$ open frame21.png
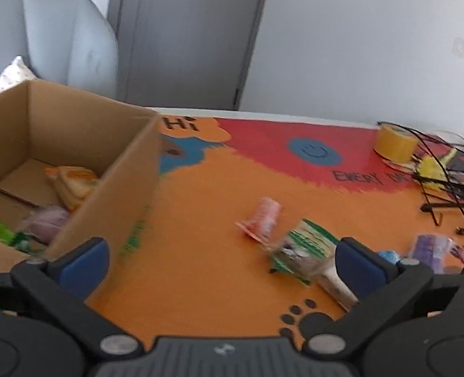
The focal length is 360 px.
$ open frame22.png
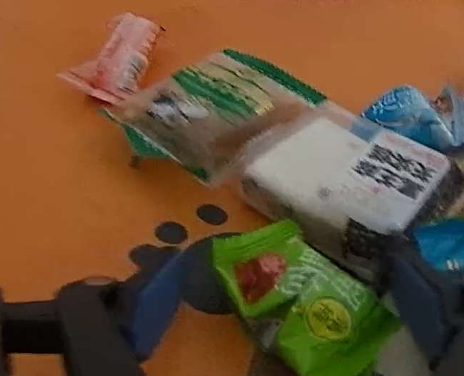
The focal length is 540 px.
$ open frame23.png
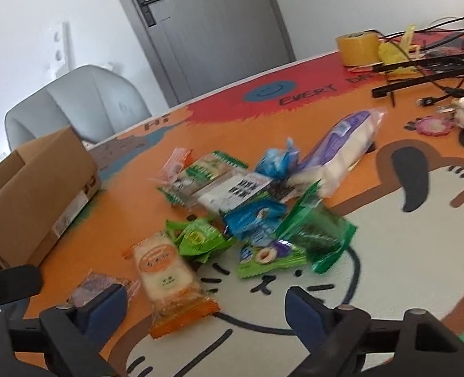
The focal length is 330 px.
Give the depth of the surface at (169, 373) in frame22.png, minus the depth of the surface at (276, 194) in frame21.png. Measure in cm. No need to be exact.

-28

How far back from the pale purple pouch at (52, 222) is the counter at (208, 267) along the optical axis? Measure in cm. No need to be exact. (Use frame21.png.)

5

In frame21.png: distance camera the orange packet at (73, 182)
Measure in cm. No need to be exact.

29

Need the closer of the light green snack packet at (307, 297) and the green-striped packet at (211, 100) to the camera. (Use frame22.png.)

light green snack packet

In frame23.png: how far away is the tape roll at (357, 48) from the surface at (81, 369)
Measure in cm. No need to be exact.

58

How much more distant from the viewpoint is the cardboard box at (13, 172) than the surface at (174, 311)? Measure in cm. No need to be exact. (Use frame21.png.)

6

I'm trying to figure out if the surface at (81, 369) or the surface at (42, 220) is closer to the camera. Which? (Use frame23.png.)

surface at (81, 369)

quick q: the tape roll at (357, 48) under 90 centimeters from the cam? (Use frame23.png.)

Yes.

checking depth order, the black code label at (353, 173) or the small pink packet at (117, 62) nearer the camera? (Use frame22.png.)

black code label

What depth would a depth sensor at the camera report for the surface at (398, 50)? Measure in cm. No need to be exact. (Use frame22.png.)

30

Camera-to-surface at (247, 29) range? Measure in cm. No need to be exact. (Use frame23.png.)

188

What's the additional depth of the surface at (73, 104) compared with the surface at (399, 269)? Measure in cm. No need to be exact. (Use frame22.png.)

11

